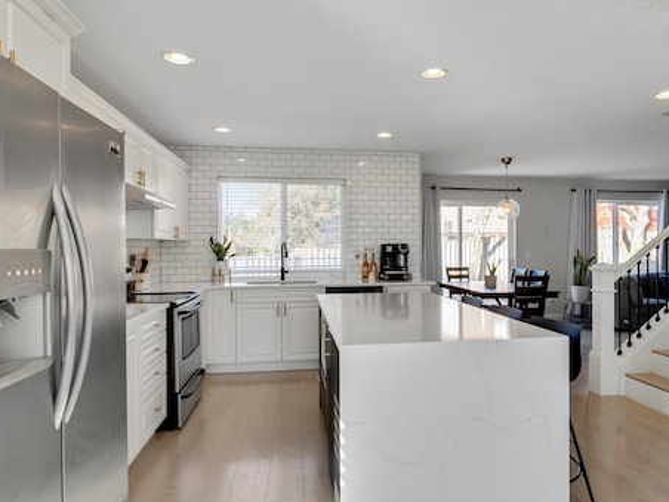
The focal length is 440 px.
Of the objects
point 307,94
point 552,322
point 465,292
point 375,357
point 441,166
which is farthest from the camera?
point 441,166

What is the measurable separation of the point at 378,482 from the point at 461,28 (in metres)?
2.16

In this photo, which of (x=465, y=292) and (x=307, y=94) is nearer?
(x=307, y=94)

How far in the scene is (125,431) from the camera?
176cm

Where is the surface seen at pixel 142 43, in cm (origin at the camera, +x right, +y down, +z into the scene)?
(-104, -114, 251)

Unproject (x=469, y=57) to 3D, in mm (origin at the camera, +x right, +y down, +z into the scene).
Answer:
(810, -1150, 2567)

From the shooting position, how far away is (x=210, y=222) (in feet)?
16.4

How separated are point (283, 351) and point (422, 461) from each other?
3.03 m

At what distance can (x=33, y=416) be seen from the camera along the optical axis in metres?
1.18

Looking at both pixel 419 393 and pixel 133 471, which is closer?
pixel 419 393

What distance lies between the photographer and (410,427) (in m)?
1.67

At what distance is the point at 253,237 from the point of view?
5111 mm

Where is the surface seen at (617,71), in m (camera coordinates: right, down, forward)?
(1.84, -1.16, 2.74)

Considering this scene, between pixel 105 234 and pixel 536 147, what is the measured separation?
188 inches

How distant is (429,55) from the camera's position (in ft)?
8.43

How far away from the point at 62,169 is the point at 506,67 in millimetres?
2500

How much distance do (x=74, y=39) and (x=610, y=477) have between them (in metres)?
3.74

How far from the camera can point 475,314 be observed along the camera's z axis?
2320mm

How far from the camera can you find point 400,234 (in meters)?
5.20

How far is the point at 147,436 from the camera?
283 cm

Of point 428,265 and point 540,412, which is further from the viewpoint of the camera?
point 428,265

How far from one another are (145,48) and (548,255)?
6905 millimetres

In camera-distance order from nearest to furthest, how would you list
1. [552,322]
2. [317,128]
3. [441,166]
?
[552,322] → [317,128] → [441,166]
